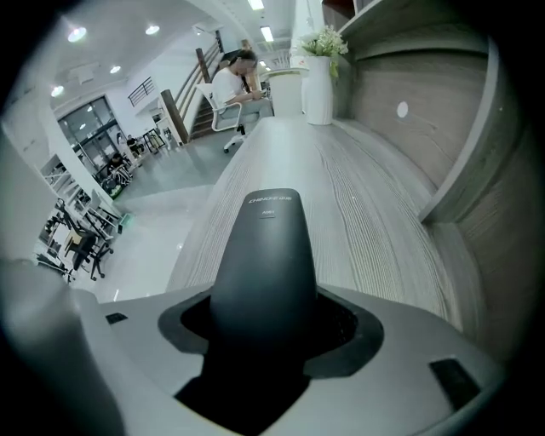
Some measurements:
How far is the table near (375, 205) from me, looking through this camera (cm)? Answer in a sentence.
Answer:
In this image, the depth of the table near (375, 205) is roughly 14.6 centimeters.
The telephone near (265, 256): less than 10 centimeters from camera?
Answer:
Yes
Less than 62 centimeters between the lens and point (260, 118)?
Answer:
No
Which is the more faraway one, point (203, 142) or point (306, 109)? Answer in a sentence.
Answer:
In this photo, of point (203, 142) and point (306, 109), the more distant one is point (203, 142).
How far away from the viewer does point (249, 314) sit (cm)? Answer in a sentence.
Answer:
The photo places point (249, 314) at a depth of 6.3 centimeters.
Does point (192, 204) lie beyond 51 centimeters of the camera?
Answer:
Yes
please estimate depth for point (288, 183)
Use cm. Answer in a sentence.
Answer:
As far as I can tell, point (288, 183) is 19.5 centimeters from the camera.
